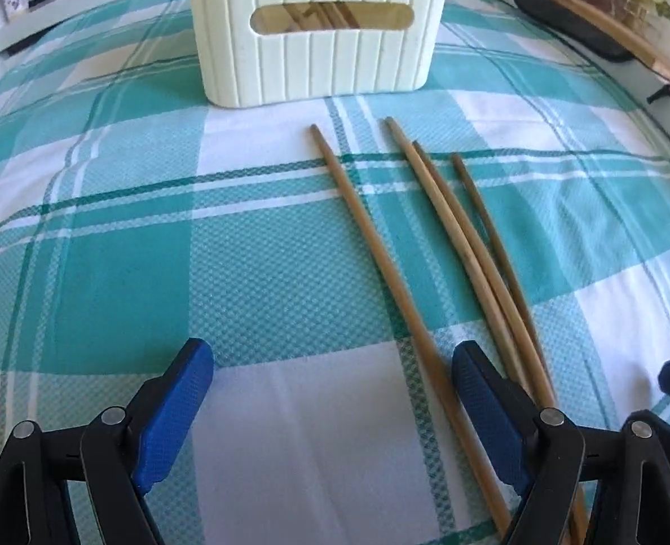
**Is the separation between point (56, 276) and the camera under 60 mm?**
Nope

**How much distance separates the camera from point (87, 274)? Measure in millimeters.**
128 mm

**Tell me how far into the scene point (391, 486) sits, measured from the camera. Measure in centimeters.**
9.7 cm

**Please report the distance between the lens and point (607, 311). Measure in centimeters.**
13.4 cm

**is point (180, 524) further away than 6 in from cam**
Nope

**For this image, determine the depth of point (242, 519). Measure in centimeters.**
8.8 cm

